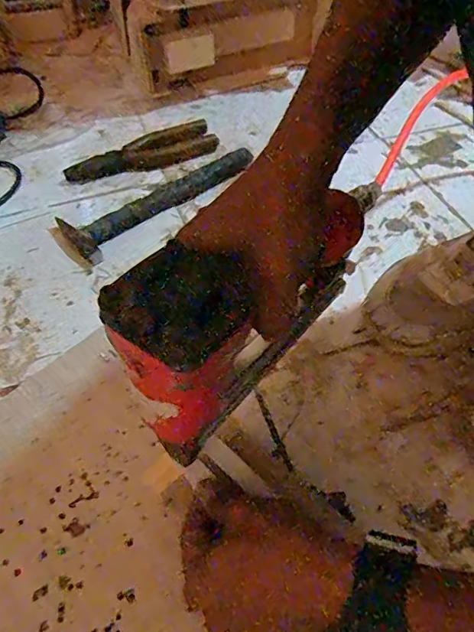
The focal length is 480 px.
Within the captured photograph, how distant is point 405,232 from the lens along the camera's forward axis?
0.531 metres

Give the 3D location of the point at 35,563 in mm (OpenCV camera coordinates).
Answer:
(-132, 162, 317)

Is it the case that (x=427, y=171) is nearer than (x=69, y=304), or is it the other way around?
(x=69, y=304)

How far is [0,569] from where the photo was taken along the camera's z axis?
314mm

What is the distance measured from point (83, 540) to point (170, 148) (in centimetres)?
46.3

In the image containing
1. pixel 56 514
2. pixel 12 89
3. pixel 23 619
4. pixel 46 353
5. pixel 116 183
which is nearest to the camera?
pixel 23 619

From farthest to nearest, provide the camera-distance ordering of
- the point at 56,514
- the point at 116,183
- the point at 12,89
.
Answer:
the point at 12,89
the point at 116,183
the point at 56,514

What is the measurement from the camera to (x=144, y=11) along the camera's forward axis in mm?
674

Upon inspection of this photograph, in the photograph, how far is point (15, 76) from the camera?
0.662 meters

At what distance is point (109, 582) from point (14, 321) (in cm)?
25.6

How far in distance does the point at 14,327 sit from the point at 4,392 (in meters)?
0.074

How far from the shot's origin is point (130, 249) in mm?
512

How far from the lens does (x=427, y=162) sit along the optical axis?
614mm

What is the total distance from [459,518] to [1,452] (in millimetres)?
341

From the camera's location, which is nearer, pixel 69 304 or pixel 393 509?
pixel 393 509

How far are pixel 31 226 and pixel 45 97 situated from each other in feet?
0.837

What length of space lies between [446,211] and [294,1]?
1.269 feet

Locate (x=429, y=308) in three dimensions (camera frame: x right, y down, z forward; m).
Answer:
(0.165, -0.006, 0.414)

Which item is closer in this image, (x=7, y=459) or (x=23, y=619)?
(x=23, y=619)

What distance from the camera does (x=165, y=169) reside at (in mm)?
599

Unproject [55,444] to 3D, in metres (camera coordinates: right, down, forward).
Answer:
(-0.137, 0.097, 0.364)

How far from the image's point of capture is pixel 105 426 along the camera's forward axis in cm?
37.3

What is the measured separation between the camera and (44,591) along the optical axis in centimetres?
30.8
